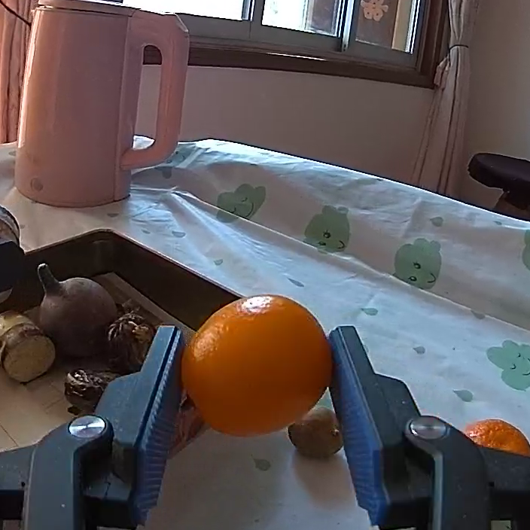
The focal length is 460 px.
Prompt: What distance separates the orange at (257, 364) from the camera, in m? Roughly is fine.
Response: ~0.10 m

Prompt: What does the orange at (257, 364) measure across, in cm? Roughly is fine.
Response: ~4 cm

